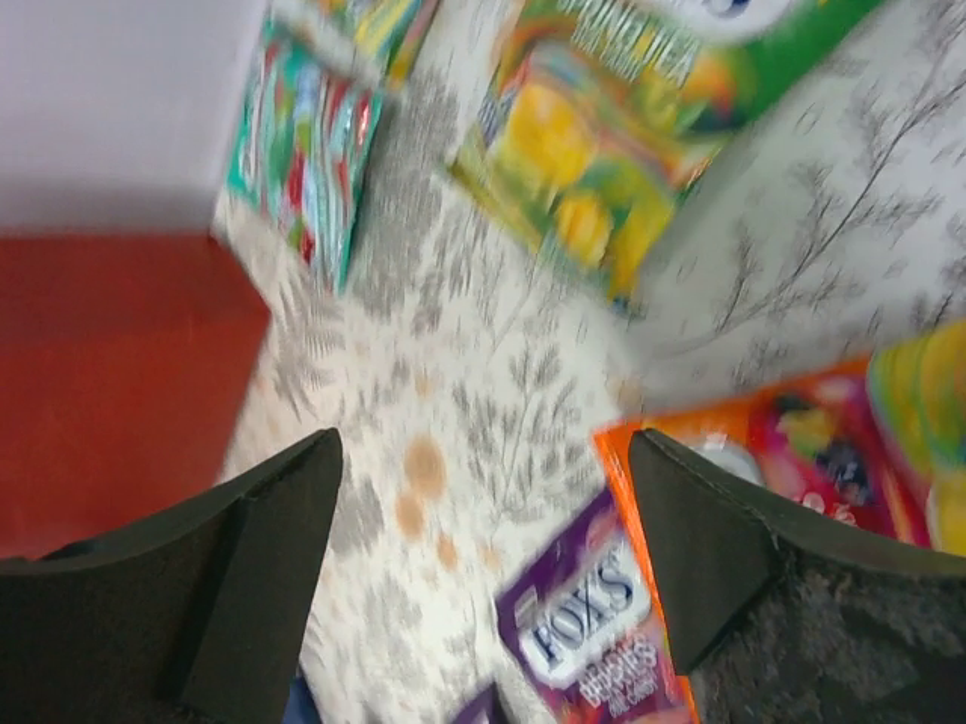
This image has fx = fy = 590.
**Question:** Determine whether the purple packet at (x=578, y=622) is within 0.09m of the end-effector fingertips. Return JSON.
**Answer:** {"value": false}

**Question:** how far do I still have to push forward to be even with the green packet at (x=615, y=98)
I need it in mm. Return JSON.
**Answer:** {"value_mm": 137}

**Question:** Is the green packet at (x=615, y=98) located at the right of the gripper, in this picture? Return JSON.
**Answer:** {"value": true}

